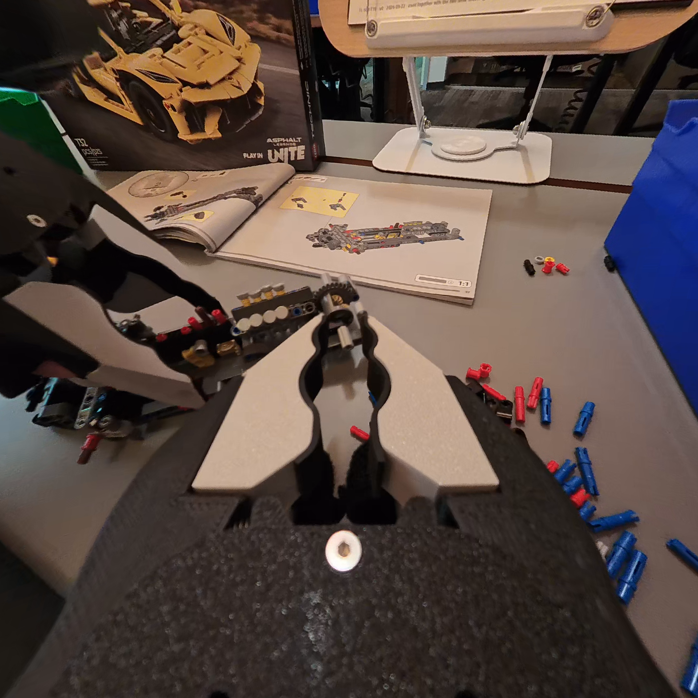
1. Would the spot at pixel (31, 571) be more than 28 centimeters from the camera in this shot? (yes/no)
no
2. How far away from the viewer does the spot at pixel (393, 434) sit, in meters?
0.075
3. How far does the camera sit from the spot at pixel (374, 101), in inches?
52.8
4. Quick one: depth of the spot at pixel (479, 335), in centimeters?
22.0
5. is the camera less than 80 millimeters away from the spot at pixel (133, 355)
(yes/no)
no
